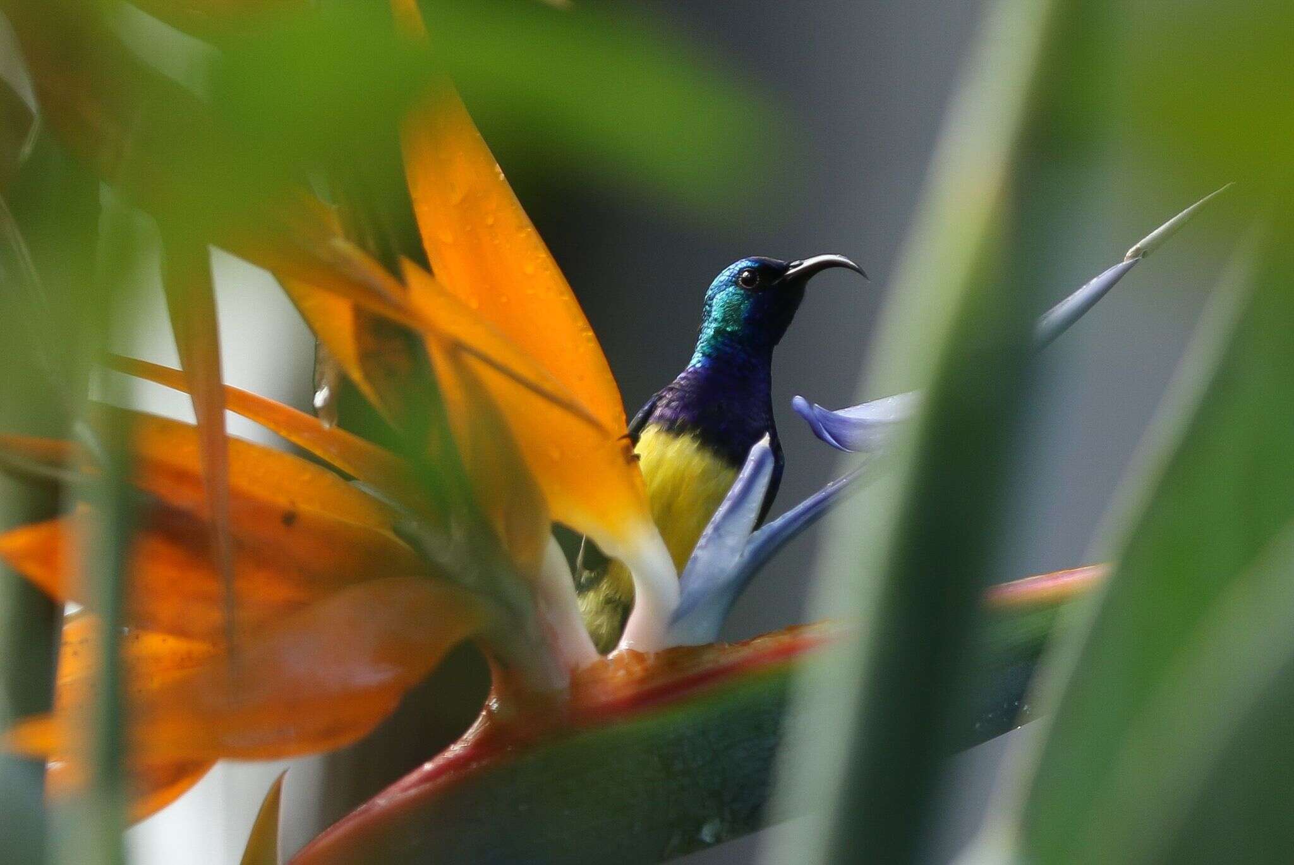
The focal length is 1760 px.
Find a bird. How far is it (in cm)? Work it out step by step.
Position in the image: (707, 425)
Edge pixels: (594, 642), (788, 262)
Apparent span = sqrt((788 - 594)^2 + (642 - 262)^2) = 427 px
Actual span ≈ 8.6 cm
Distance = focal length * actual span / apparent span = 1760 * 8.6 / 427 = 35.4 cm
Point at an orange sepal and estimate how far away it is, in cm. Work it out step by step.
Position in the image: (258, 687)
Edge pixels: (9, 749), (483, 620)
Apparent span = sqrt((483 - 9)^2 + (749 - 620)^2) = 491 px
Actual span ≈ 8.1 cm
Distance = focal length * actual span / apparent span = 1760 * 8.1 / 491 = 29.0 cm
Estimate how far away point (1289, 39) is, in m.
0.154
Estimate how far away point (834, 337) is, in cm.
40.0
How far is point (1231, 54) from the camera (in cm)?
15.3
